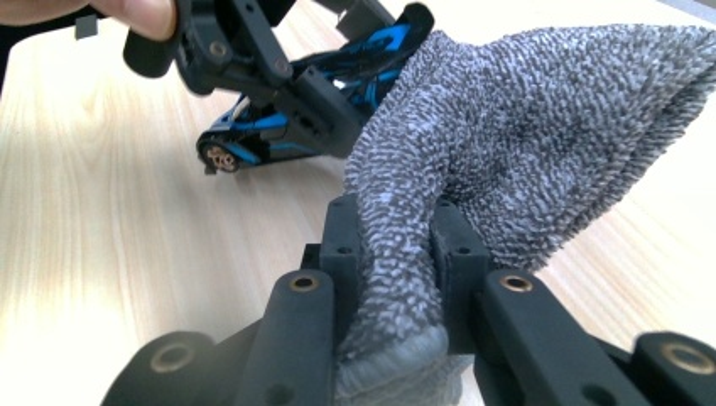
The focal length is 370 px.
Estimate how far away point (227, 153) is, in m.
0.198
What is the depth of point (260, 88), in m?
0.130
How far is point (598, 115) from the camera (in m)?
0.094
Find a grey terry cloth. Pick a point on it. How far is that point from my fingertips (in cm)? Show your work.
Where the fingertips would meet: pixel (386, 223), depth ~ 11.2 cm
Grey terry cloth: pixel (522, 124), depth ~ 10.2 cm
Ahead = object depth - fingertip depth = 10.2 - 11.2 = -1.0 cm
Right of the fingertips ~ 3.7 cm
Down from the fingertips ~ -2.8 cm
Distance = sqrt(ahead**2 + right**2 + down**2) = sqrt((-1.0)**2 + 3.7**2 + (-2.8)**2) = 4.7 cm
